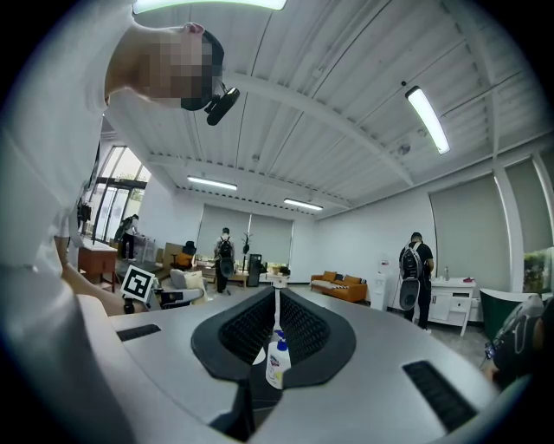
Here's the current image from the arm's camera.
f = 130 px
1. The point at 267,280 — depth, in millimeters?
Approx. 4315 millimeters
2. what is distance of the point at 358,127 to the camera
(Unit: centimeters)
Approx. 139 centimeters
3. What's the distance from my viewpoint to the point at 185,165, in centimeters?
Approx. 234 centimeters
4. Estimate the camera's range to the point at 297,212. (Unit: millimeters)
Approx. 5220 millimeters
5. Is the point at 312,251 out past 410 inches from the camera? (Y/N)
N
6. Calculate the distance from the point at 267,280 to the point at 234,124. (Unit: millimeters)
Approx. 4386 millimeters
